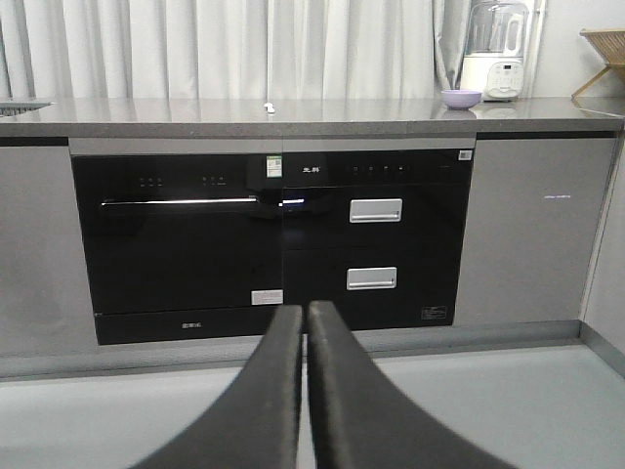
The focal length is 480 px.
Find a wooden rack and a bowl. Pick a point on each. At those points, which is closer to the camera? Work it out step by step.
Wooden rack: at (608, 41), depth ≈ 186.0 cm
Bowl: at (456, 98), depth ≈ 160.0 cm
Depths: 160.0 < 186.0
Closer: bowl
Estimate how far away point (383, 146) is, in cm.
143.3
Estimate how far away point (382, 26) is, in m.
1.906
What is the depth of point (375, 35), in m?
1.927
